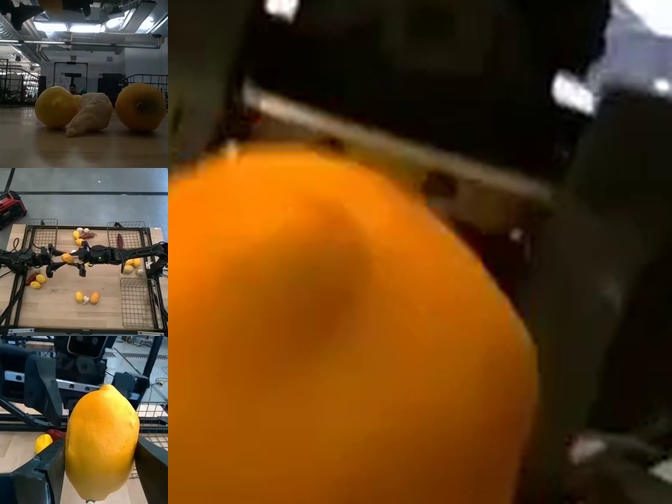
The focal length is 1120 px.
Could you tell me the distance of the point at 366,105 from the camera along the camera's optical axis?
0.197 meters

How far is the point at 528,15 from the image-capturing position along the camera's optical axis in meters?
0.202

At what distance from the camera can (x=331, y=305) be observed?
95 millimetres

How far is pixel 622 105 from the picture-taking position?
0.175 metres

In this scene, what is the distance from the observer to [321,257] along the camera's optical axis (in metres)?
0.095

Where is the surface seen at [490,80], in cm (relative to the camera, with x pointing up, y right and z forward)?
(2.9, 1.1, 19.8)

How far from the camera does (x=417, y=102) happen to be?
19.7 cm

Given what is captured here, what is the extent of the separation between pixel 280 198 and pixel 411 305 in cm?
1.5

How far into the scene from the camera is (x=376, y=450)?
94mm

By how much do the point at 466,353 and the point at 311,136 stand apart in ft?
0.336

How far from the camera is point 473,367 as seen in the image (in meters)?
0.100

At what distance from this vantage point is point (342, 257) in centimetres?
9.6

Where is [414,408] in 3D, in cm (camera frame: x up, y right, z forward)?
(-1.3, -0.1, 9.6)

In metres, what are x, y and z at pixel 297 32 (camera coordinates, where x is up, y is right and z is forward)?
(0.038, -0.022, 0.195)

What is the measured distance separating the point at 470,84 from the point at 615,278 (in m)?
0.049

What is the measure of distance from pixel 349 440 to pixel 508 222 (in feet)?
0.357
